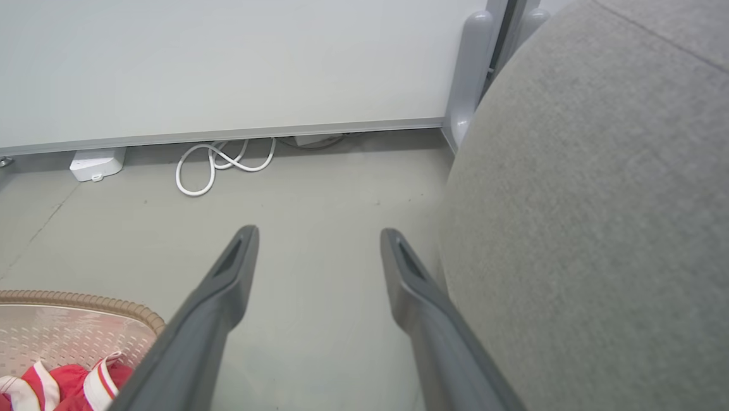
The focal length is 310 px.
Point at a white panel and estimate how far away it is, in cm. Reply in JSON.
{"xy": [205, 58], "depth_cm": 47.4}
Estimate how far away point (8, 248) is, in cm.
52.8
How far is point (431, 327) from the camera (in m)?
0.07
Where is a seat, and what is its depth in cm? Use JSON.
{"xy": [602, 248], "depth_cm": 11.3}
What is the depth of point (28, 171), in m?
0.68
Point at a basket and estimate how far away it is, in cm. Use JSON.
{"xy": [45, 301], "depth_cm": 26.8}
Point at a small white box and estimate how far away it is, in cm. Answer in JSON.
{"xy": [97, 164], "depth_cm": 62.4}
